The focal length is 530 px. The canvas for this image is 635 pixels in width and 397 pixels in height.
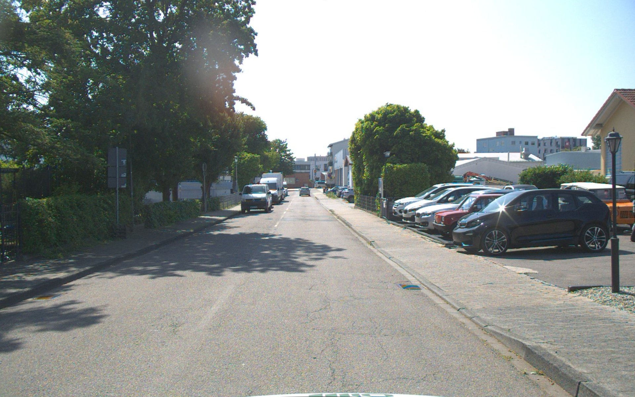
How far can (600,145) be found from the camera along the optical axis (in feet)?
116

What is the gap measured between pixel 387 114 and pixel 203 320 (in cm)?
2592

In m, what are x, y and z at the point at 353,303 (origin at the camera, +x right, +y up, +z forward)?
(0.44, -1.49, 7.68)

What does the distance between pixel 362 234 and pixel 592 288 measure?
11723 mm

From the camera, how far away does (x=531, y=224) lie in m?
13.4

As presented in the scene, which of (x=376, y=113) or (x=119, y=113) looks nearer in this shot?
(x=119, y=113)

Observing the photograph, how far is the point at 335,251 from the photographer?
47.1ft

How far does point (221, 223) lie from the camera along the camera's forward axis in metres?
27.1

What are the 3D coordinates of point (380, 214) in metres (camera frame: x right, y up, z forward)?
(3.14, -1.00, 28.98)

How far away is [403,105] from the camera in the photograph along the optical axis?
3165 centimetres

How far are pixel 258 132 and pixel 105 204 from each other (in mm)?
59278

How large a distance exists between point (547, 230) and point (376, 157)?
18.0 meters

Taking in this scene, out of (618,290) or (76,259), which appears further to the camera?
(76,259)

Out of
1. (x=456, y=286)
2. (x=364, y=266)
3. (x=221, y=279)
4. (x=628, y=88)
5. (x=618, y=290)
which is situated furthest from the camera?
(x=628, y=88)

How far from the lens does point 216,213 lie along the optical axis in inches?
1372

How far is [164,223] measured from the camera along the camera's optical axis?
80.7ft

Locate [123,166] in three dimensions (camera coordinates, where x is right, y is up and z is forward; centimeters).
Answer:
(-691, 96, 1854)

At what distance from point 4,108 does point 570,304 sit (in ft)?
38.5

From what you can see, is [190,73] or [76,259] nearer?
[76,259]

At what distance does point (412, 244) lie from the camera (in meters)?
16.1

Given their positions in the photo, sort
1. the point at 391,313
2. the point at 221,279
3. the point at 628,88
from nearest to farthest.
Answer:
the point at 391,313
the point at 221,279
the point at 628,88

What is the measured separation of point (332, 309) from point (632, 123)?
103ft

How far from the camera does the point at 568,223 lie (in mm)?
13393
